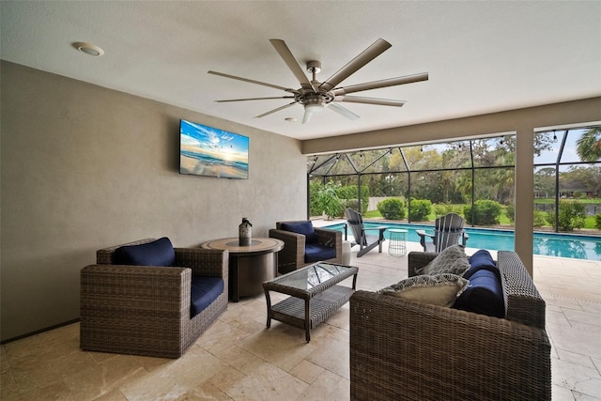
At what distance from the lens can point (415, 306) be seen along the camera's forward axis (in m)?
1.38

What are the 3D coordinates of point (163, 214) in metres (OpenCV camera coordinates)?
(-1.79, 0.18, 3.42)

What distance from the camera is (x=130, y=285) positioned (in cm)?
208

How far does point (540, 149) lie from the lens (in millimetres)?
7281

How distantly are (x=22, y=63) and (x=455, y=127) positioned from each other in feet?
17.2

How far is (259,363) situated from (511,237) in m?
9.01

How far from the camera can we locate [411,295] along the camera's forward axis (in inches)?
58.2

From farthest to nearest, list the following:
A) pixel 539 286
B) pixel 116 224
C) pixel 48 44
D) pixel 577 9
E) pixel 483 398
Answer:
1. pixel 539 286
2. pixel 116 224
3. pixel 48 44
4. pixel 577 9
5. pixel 483 398

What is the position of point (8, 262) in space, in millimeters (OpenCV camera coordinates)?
(-2591, 551, 2314)

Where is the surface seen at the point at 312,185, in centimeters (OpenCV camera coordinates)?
(42, -54, 930)

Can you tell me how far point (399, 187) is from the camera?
384 inches

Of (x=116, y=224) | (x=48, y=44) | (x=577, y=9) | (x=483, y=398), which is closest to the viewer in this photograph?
(x=483, y=398)

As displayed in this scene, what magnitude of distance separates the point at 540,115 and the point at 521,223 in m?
1.46

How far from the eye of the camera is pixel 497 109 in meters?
3.64

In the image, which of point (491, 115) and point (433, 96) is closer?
point (433, 96)

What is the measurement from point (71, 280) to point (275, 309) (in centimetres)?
214

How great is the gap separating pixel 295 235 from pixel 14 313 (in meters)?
3.00

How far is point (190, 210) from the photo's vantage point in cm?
372

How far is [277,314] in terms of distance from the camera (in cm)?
246

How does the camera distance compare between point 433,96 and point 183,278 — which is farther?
point 433,96

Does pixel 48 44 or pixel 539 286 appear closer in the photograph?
pixel 48 44

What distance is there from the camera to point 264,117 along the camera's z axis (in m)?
4.07

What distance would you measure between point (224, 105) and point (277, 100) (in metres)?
0.75
